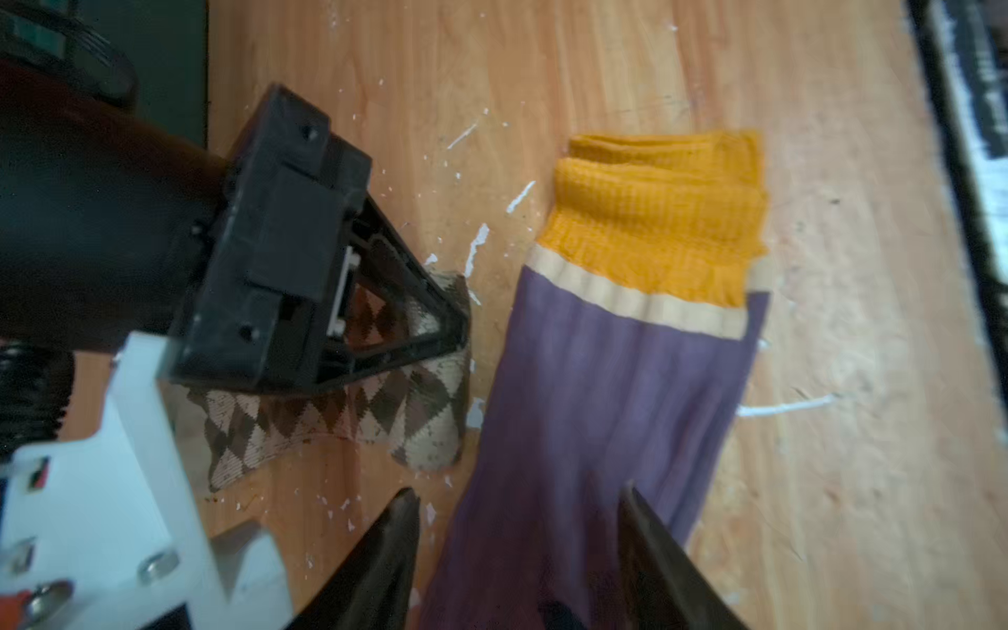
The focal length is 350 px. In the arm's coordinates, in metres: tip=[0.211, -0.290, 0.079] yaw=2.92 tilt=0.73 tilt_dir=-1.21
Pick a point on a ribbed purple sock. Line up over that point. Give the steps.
Ribbed purple sock: pixel (600, 382)
Where the gripper would land: (569, 454)
Error right in the picture ≈ 0.013 m
Error up in the picture ≈ 0.028 m
Picture right, in the arm's axes = (cos(yaw), sin(yaw)) = (cos(2.92), sin(2.92)) = (-0.976, 0.220)
Picture up, in the arm's axes = (-sin(yaw), cos(yaw)) = (-0.220, -0.976)
Move = error right × picture right + error up × picture up = 0.013 × (-0.976, 0.220) + 0.028 × (-0.220, -0.976) = (-0.019, -0.024) m
Target = tip + move = (0.211, -0.290) + (-0.019, -0.024) = (0.192, -0.314) m
Distance to move = √((-0.019)² + (-0.024)²) = 0.031 m
Lined up before moving (within 0.02 m)? 0.031 ≥ 0.02, so no
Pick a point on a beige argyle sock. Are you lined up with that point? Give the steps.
Beige argyle sock: pixel (392, 415)
Where the gripper would land: (569, 454)
Error right in the picture ≈ -0.085 m
Error up in the picture ≈ 0.010 m
Picture right, in the arm's axes = (cos(yaw), sin(yaw)) = (cos(2.92), sin(2.92)) = (-0.976, 0.220)
Picture up, in the arm's axes = (-sin(yaw), cos(yaw)) = (-0.220, -0.976)
Move = error right × picture right + error up × picture up = -0.085 × (-0.976, 0.220) + 0.010 × (-0.220, -0.976) = (0.081, -0.028) m
Target = tip + move = (0.211, -0.290) + (0.081, -0.028) = (0.292, -0.318) m
Distance to move = √(0.081² + (-0.028)²) = 0.086 m
Lined up (within 0.02 m)? 0.086 ≥ 0.02, so no
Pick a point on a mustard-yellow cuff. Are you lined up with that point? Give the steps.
Mustard-yellow cuff: pixel (654, 218)
Where the gripper would land: (569, 454)
Error right in the picture ≈ 0.037 m
Error up in the picture ≈ 0.086 m
Picture right, in the arm's axes = (cos(yaw), sin(yaw)) = (cos(2.92), sin(2.92)) = (-0.976, 0.220)
Picture up, in the arm's axes = (-sin(yaw), cos(yaw)) = (-0.220, -0.976)
Move = error right × picture right + error up × picture up = 0.037 × (-0.976, 0.220) + 0.086 × (-0.220, -0.976) = (-0.055, -0.076) m
Target = tip + move = (0.211, -0.290) + (-0.055, -0.076) = (0.156, -0.366) m
Distance to move = √((-0.055)² + (-0.076)²) = 0.094 m
Lined up (within 0.02 m)? 0.094 ≥ 0.02, so no
